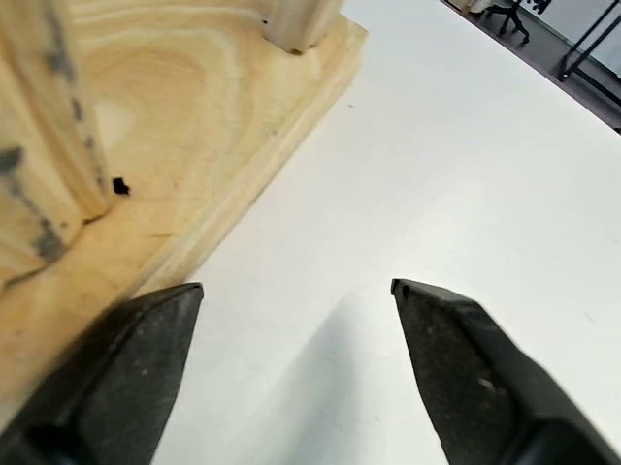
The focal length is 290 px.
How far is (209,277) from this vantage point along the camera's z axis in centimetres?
10.4

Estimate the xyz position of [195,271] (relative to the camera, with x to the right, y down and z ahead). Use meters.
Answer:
(-0.039, 0.005, 0.103)

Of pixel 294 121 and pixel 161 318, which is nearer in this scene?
pixel 161 318

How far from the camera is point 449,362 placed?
0.223 feet

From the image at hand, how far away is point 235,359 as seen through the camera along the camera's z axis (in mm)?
99

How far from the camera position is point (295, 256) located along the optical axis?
4.73 inches

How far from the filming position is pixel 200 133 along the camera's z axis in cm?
10.9

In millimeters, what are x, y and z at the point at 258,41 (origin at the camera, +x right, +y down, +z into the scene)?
(-24, -111, 150)

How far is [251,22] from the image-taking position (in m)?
0.16

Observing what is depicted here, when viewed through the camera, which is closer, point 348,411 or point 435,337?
point 435,337

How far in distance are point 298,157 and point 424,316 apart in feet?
0.32

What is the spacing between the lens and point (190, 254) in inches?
3.82

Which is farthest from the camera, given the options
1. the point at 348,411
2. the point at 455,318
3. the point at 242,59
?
the point at 242,59

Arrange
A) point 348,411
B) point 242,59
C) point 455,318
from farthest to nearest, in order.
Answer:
point 242,59, point 348,411, point 455,318

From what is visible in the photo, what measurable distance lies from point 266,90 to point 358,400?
0.442ft

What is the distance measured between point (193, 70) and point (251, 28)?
5.3cm

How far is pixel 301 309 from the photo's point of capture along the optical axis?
0.369ft

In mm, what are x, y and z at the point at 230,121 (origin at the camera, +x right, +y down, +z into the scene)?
(-30, -54, 117)

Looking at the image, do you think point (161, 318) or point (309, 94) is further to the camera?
point (309, 94)

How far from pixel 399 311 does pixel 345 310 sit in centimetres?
2.8

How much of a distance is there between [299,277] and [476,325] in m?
0.07

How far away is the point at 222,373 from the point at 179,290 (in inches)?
1.40

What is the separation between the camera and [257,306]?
4.24 inches
